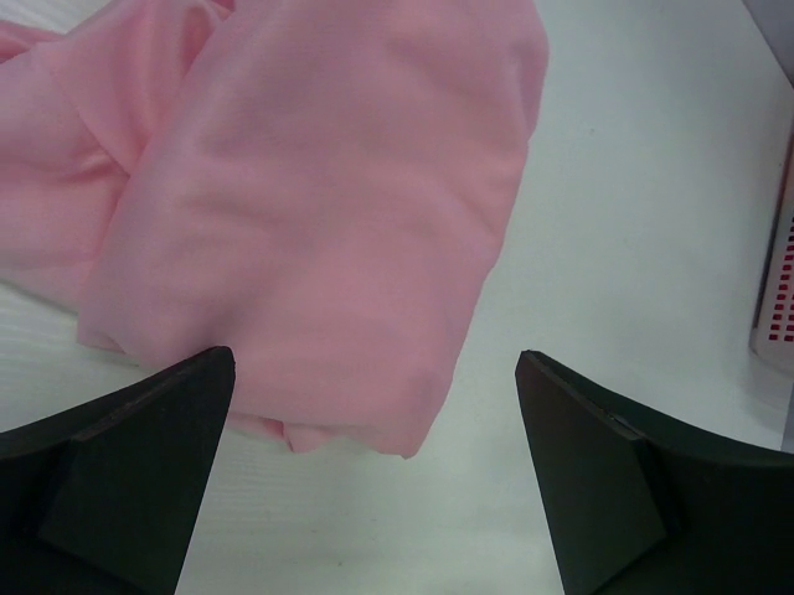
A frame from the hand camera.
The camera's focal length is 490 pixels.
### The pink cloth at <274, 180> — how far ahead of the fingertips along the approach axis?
4.1cm.

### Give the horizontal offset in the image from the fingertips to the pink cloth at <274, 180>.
Left 3.0cm.

